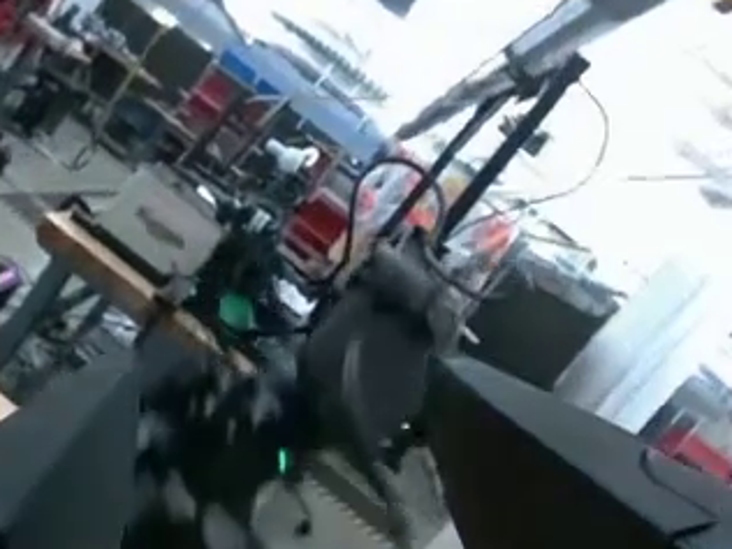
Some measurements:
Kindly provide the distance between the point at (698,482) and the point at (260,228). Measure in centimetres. 188
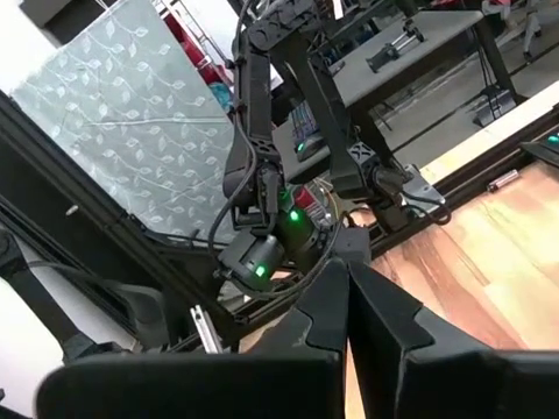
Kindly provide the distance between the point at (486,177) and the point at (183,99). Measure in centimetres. 181
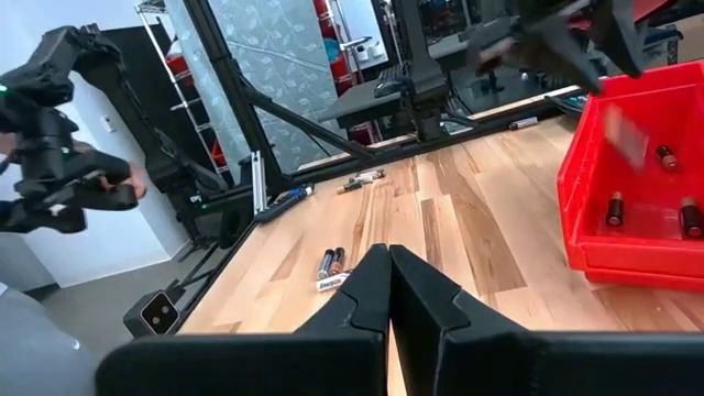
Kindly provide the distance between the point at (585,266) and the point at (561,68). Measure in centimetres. 17
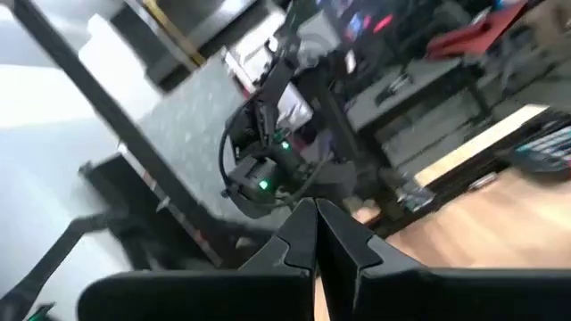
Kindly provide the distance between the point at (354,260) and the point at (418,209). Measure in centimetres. 60
